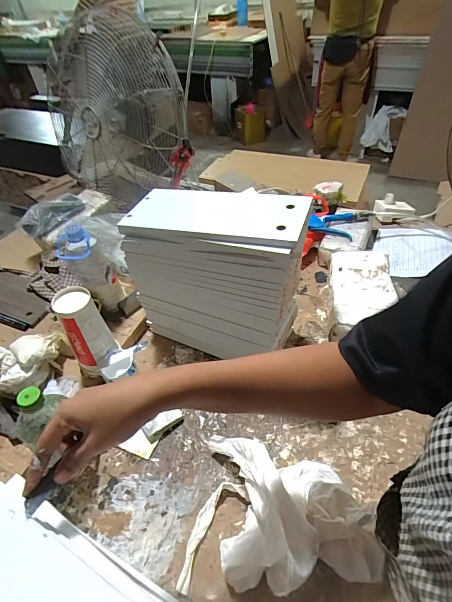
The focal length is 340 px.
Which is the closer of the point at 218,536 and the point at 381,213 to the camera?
the point at 218,536

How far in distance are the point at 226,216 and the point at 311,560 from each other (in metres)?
0.515

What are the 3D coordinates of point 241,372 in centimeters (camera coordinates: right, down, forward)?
(1.5, 7.1, 34.4)

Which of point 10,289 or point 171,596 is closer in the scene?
point 171,596

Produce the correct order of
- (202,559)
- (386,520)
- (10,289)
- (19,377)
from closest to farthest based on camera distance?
(386,520)
(202,559)
(19,377)
(10,289)

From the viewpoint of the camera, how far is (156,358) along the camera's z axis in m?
0.716

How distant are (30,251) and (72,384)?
1.464ft

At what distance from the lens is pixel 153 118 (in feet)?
3.065

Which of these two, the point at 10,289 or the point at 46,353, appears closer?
the point at 46,353

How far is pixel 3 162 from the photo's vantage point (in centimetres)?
193.5

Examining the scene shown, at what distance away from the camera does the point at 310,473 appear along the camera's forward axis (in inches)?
18.63

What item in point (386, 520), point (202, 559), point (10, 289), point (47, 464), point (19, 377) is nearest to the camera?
point (47, 464)

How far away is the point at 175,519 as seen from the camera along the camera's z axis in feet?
1.673

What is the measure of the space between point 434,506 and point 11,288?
35.78 inches

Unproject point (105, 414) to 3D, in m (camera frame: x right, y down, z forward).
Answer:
(-0.109, 0.103, 0.310)

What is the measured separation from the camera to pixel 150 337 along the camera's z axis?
76.5 cm

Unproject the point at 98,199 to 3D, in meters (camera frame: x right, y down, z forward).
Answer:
(-0.343, -0.274, 0.921)

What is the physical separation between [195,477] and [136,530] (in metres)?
0.108

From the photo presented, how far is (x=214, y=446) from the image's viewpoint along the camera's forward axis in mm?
556

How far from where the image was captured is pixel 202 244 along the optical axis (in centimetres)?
52.8

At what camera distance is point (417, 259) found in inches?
32.15

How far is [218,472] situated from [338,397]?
11.57 inches

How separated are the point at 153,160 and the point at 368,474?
3.499 feet
